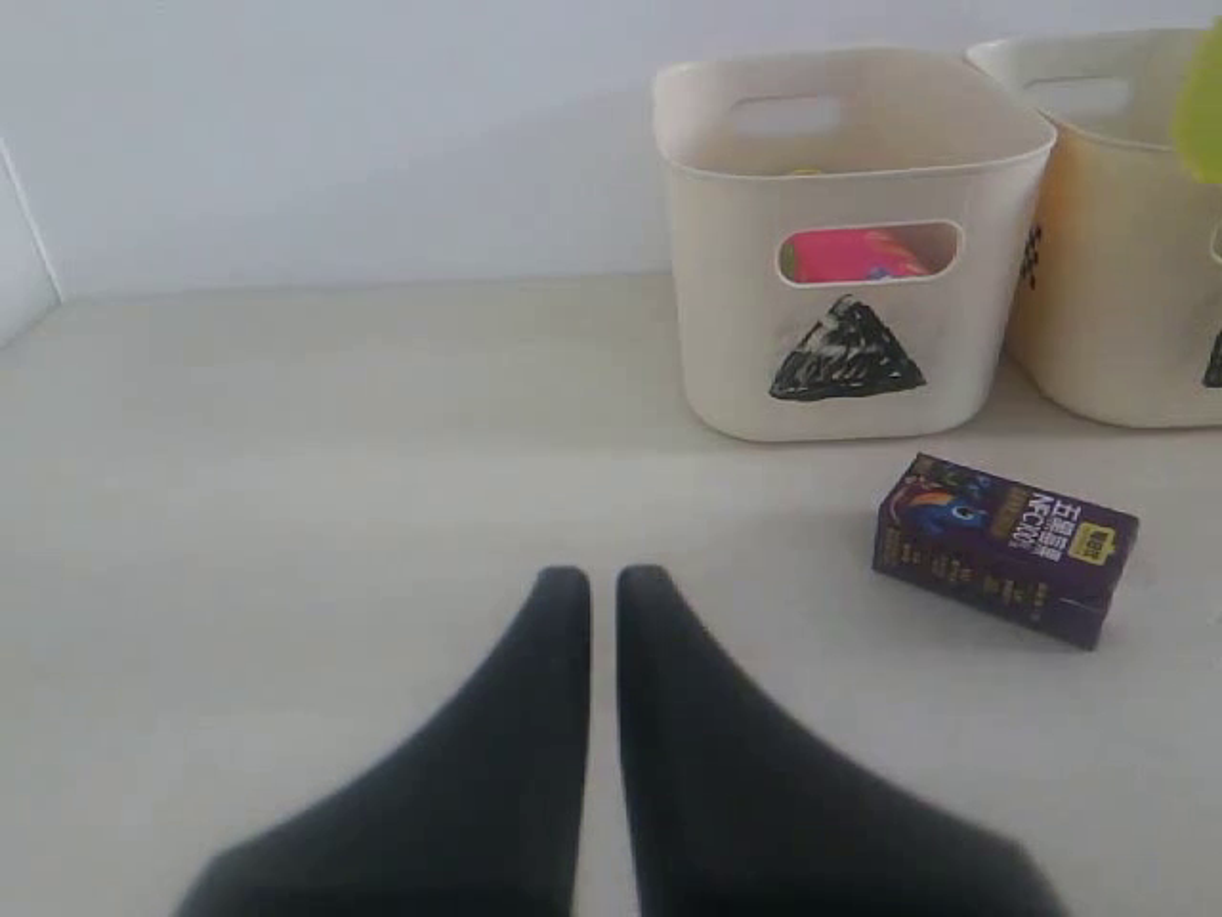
(1) How wide must the gripper open to fit around the dark purple carton?
Solution: 5.5 centimeters
